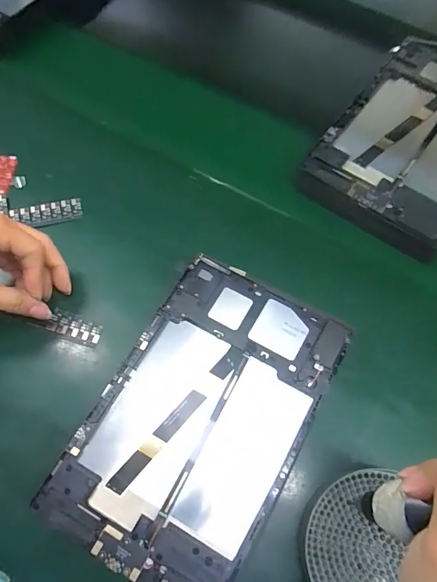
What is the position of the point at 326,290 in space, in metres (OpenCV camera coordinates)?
(0.103, 0.005, 0.371)

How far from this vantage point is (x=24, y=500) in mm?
263

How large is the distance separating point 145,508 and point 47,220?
283mm

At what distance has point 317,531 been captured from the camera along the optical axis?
0.819ft

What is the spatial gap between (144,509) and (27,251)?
0.21 m

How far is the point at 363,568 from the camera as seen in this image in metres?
0.24

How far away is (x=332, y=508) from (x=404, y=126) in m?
0.38

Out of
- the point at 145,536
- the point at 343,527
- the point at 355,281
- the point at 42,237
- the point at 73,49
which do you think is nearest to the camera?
the point at 145,536

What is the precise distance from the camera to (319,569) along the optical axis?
238 millimetres

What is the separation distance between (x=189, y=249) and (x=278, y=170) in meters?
0.12

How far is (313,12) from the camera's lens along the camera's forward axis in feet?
1.98

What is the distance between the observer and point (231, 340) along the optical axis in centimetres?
29.9

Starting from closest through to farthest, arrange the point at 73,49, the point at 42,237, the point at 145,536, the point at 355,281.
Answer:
the point at 145,536 → the point at 42,237 → the point at 355,281 → the point at 73,49

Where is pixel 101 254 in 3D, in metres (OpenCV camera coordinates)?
(-0.116, -0.031, 0.369)

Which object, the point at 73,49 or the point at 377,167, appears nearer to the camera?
the point at 377,167

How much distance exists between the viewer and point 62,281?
0.32 m

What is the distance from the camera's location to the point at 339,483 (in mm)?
266

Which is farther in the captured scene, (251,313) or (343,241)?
(343,241)

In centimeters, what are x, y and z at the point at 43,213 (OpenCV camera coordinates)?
(-17.3, -7.1, 37.6)

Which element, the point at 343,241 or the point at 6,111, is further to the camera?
the point at 6,111

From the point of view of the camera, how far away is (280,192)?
401mm

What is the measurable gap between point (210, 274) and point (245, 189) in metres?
0.12

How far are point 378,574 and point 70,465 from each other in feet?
0.77
